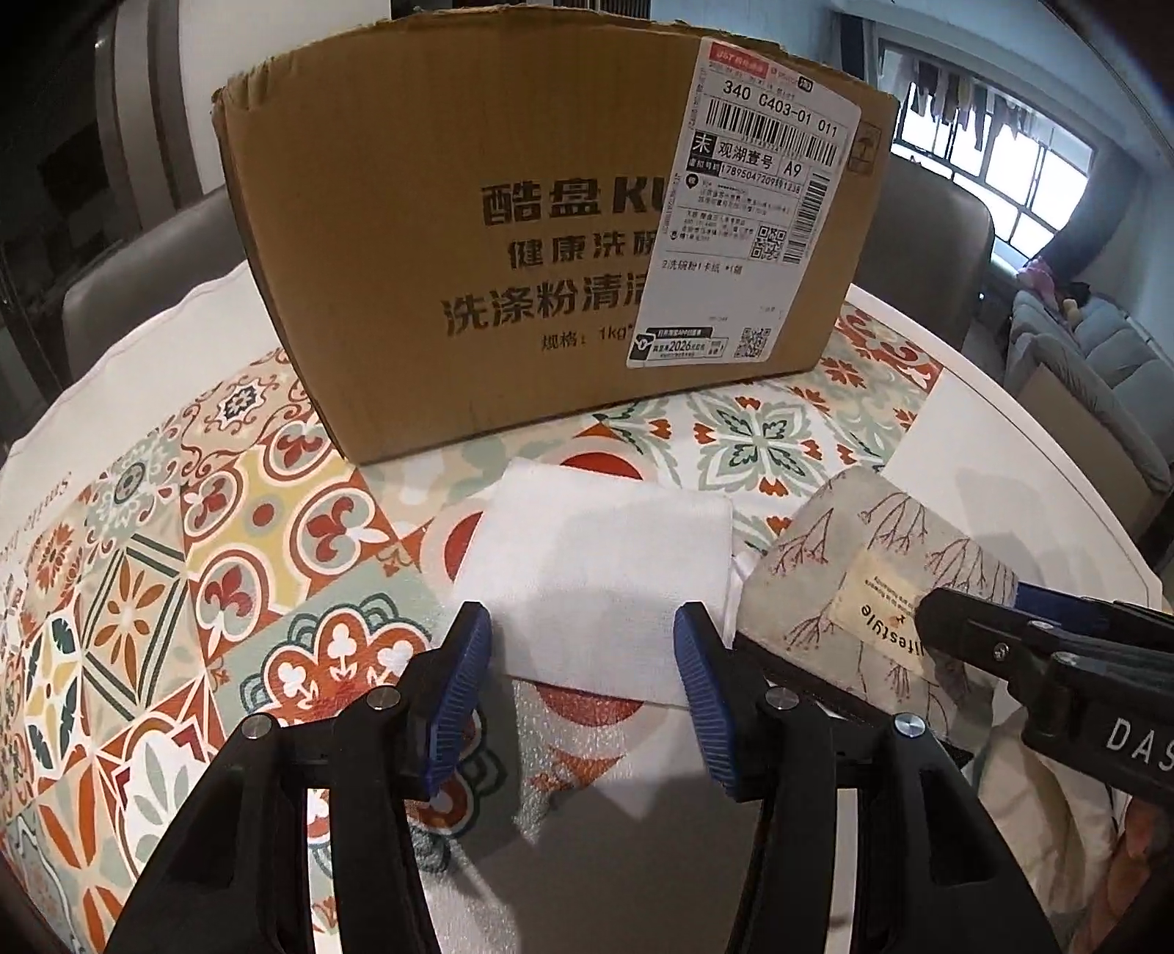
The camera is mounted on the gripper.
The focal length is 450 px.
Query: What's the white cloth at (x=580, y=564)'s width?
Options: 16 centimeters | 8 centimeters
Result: 8 centimeters
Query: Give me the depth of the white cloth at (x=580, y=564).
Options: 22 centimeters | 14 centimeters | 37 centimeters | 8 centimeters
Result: 14 centimeters
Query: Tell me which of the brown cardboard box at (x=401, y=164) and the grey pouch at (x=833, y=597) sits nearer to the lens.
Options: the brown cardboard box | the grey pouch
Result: the brown cardboard box
